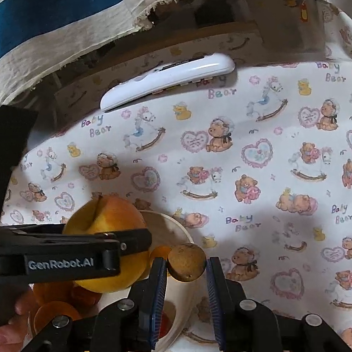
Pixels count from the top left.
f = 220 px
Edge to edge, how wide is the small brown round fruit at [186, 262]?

0.8 inches

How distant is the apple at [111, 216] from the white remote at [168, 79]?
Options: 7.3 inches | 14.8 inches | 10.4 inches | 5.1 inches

5.1 inches

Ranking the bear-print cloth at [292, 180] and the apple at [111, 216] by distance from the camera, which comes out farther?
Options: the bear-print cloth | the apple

the bear-print cloth

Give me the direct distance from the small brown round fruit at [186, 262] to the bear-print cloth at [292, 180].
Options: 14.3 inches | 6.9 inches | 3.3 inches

6.9 inches

